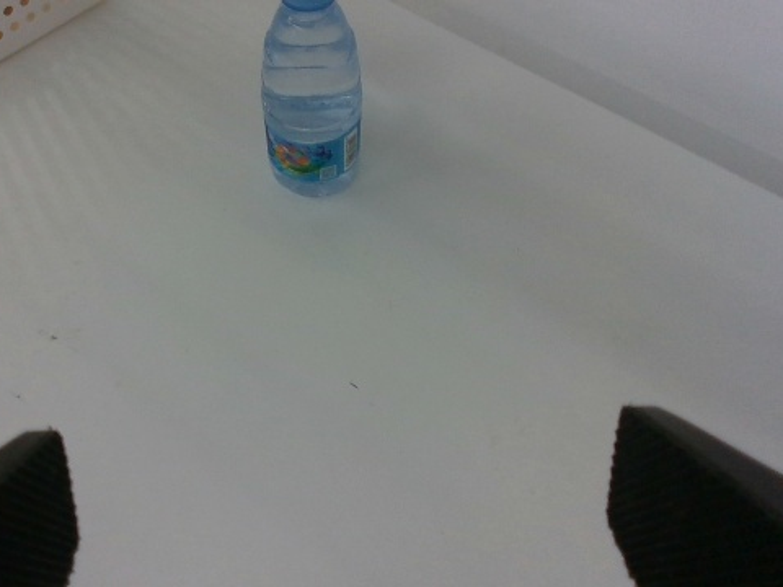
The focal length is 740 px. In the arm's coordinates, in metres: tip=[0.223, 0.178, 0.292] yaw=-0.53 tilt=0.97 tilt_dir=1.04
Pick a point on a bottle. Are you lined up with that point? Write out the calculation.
Bottle: at (312, 101)
Where the gripper would land, going straight down: below the image
Error right in the image ≈ -0.008 m
Error up in the image ≈ 0.327 m
Image right, in the arm's axes = (cos(yaw), sin(yaw)) = (cos(-0.53), sin(-0.53)) = (0.863, -0.506)
Image up, in the arm's axes = (-sin(yaw), cos(yaw)) = (0.506, 0.863)
Move = error right × image right + error up × image up = -0.008 × (0.863, -0.506) + 0.327 × (0.506, 0.863) = (0.159, 0.286) m
Goal = tip + move = (0.223, 0.178) + (0.159, 0.286) = (0.382, 0.464) m
Distance to move = √(0.159² + 0.286²) = 0.327 m
Lined up (within 0.02 m)? 0.327 ≥ 0.02, so no
